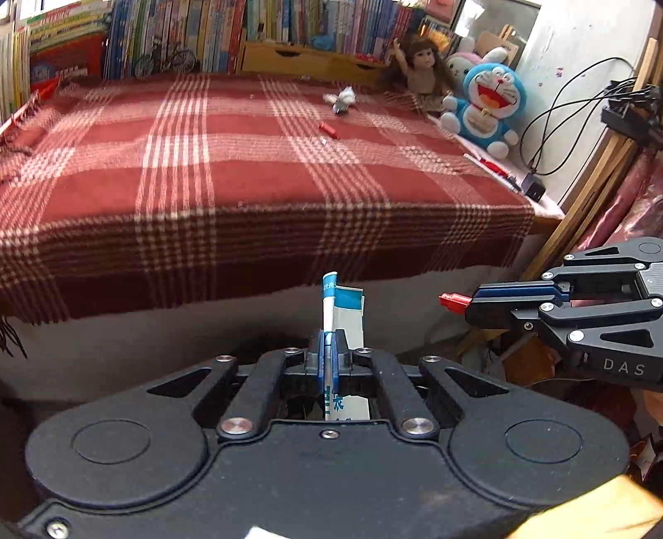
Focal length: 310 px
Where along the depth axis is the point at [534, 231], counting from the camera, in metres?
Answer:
about 0.56 metres
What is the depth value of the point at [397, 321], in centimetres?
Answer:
about 76 centimetres
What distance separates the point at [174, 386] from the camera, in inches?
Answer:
about 3 inches
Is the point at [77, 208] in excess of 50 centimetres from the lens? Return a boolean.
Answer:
false
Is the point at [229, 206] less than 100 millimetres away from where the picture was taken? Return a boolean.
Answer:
false
